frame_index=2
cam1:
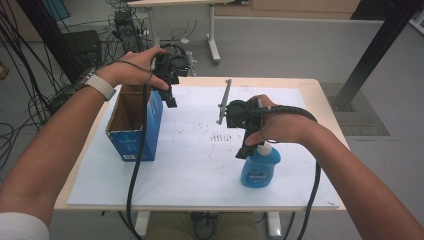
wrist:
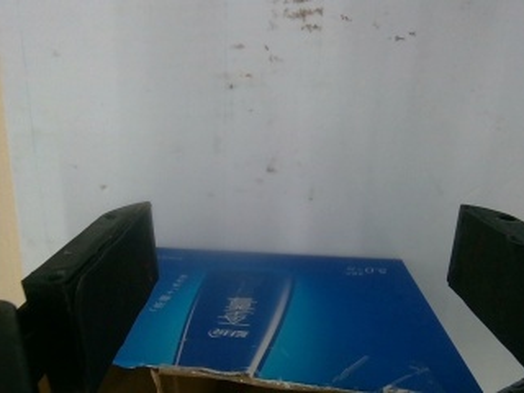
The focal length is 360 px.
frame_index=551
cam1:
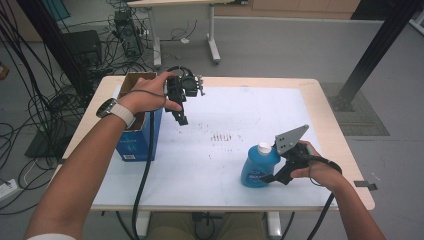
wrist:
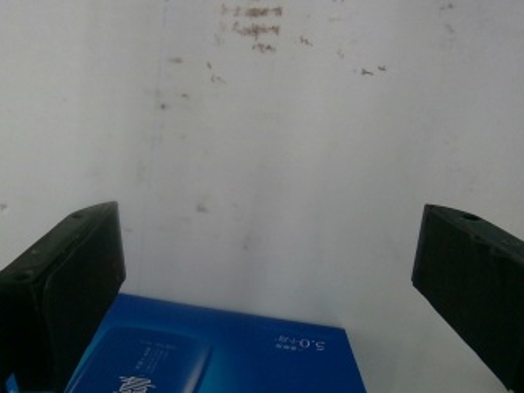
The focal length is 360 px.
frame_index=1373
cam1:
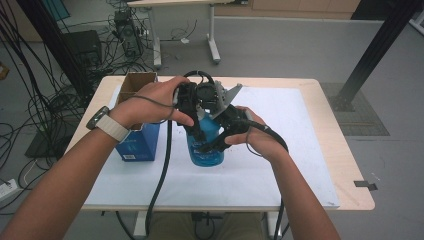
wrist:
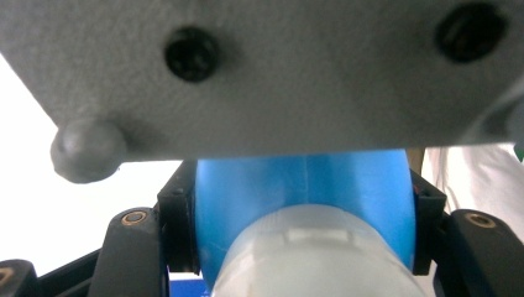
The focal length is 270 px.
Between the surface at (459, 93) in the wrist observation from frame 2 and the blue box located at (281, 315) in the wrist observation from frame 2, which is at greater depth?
the surface at (459, 93) in the wrist observation from frame 2
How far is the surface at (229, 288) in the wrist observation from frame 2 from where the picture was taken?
25.2 centimeters
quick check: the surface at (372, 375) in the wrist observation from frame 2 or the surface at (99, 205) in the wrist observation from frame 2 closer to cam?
the surface at (372, 375) in the wrist observation from frame 2
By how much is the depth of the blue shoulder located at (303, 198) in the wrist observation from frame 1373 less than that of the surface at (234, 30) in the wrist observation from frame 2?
21.7 centimeters
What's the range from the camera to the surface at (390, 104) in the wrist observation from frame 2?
28.2 centimeters
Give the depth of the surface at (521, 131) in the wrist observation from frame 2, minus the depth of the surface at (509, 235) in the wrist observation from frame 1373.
21.1 centimeters
